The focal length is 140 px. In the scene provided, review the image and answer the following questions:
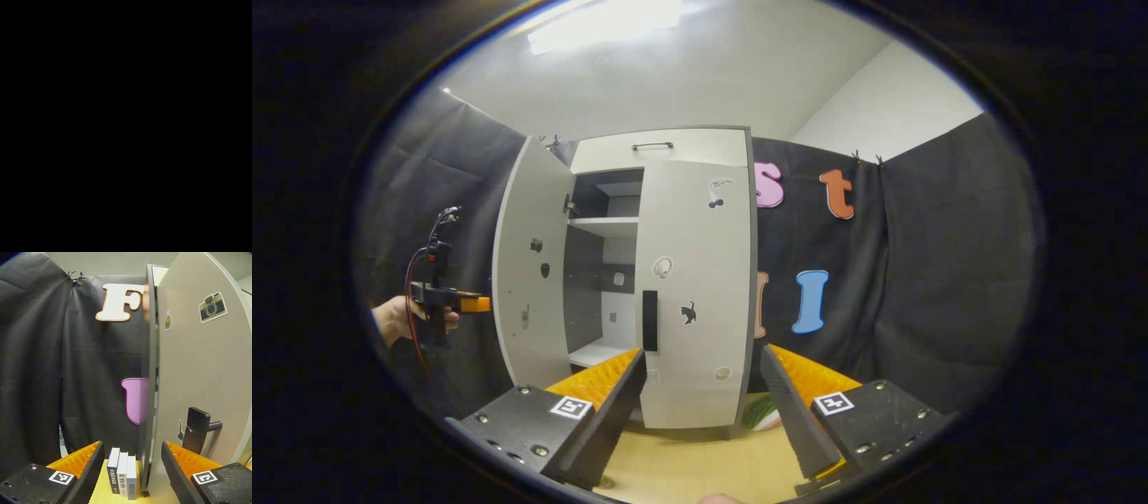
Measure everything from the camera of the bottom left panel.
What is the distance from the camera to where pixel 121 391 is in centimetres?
66.9

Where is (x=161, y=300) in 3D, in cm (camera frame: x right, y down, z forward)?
(8.5, -22.2, 28.0)

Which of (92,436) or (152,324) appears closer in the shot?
(152,324)

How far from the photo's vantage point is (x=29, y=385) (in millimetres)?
393

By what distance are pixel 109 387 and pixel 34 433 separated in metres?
0.430

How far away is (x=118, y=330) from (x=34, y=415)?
56.6 cm

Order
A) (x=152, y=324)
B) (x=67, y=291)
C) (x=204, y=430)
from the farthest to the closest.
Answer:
(x=67, y=291) > (x=152, y=324) > (x=204, y=430)

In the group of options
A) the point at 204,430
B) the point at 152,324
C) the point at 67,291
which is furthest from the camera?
the point at 67,291

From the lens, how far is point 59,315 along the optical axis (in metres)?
0.538

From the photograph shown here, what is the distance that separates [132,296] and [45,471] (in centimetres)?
79.6

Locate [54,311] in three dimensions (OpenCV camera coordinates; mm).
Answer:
(-343, -363, 501)

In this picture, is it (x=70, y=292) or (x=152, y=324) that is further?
(x=70, y=292)

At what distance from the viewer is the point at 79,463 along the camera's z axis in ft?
0.281

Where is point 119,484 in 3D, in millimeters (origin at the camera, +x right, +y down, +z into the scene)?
(-34, 462, 365)

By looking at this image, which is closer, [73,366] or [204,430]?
[204,430]

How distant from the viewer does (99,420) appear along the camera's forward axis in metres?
0.666

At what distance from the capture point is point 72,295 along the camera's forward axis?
0.612 metres

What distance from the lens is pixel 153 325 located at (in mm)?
300

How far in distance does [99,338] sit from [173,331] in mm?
475

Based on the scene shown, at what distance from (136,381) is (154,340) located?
368 millimetres

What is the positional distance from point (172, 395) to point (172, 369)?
0.178ft

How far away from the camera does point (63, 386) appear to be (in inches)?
23.50

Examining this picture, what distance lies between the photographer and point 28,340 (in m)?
0.375
